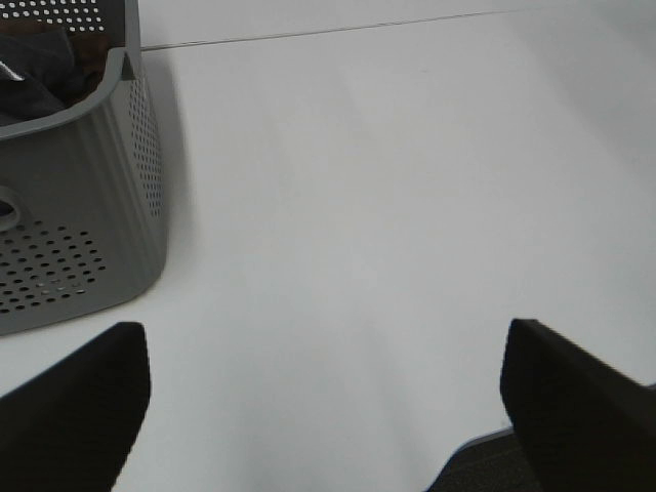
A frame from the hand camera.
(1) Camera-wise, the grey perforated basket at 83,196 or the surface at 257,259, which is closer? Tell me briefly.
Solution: The grey perforated basket at 83,196 is the nearer one.
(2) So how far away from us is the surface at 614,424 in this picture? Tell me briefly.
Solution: The camera is 8.0 cm from the surface at 614,424.
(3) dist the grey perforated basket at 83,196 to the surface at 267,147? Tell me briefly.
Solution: That's roughly 26.2 cm.
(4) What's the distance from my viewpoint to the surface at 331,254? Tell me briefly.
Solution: I'd estimate 46.1 cm.
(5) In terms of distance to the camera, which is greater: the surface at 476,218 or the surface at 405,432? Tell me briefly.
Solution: Farther: the surface at 476,218
